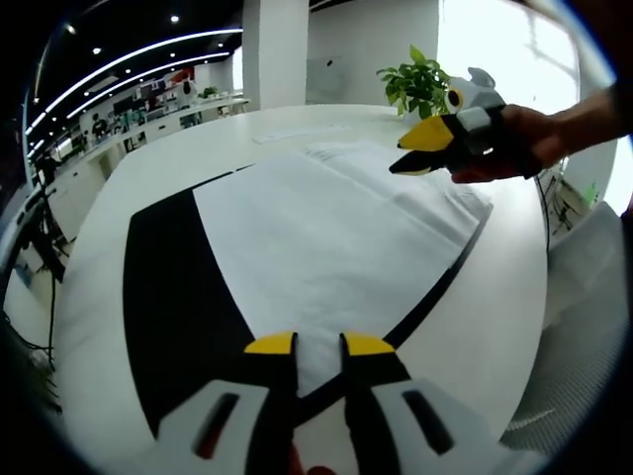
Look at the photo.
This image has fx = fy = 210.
Prompt: Distance from camera: which is greater, the spot at pixel [191, 149] or the spot at pixel [472, 246]?
A: the spot at pixel [472, 246]
B: the spot at pixel [191, 149]
Response: B

Prompt: Distance from camera: which is greater, the spot at pixel [220, 183] or the spot at pixel [314, 248]?
A: the spot at pixel [314, 248]
B: the spot at pixel [220, 183]
Response: B

Prompt: Distance from camera: which is greater, the spot at pixel [210, 153] or the spot at pixel [237, 197]?
A: the spot at pixel [210, 153]
B: the spot at pixel [237, 197]
Response: A

Prompt: What's the depth of the spot at pixel [155, 167] in this frame?
A: 0.129 metres
B: 0.216 metres
C: 0.361 metres
Response: C

Prompt: how far away is the spot at pixel [191, 149] from the spot at pixel [155, 167]
A: 0.151 metres
B: 0.106 metres
C: 0.216 metres
Response: B

